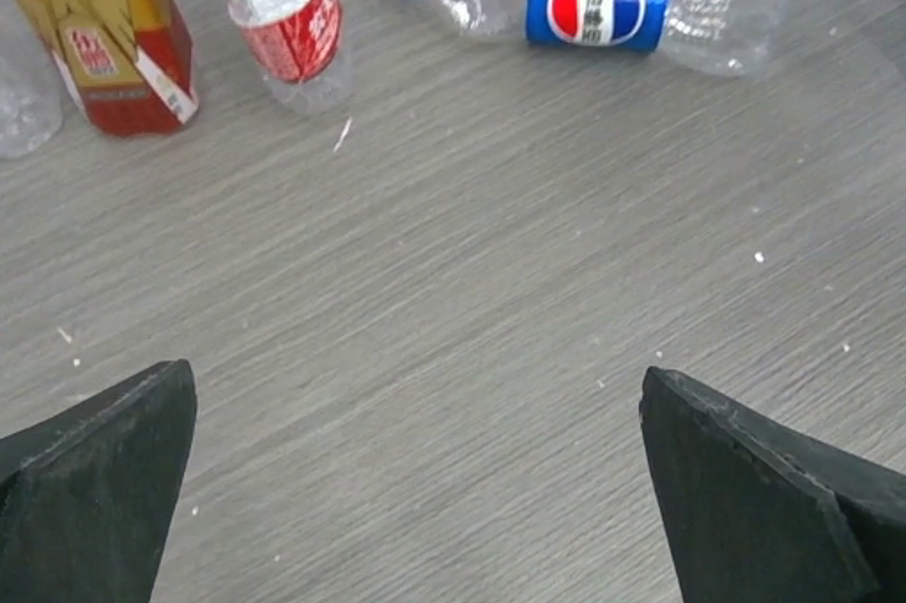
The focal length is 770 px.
Left or right: where is the Pepsi bottle at (691,7) relative to the jaws?
A. left B. right
Answer: B
i need the depth for the Pepsi bottle at (691,7)
A. 20.1 centimetres B. 41.1 centimetres
Answer: B
